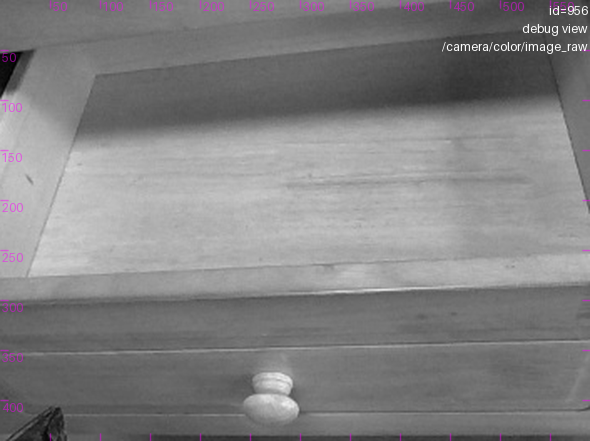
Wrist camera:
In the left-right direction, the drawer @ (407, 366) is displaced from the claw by 5 centimetres to the right.
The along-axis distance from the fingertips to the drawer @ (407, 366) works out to 14 centimetres.
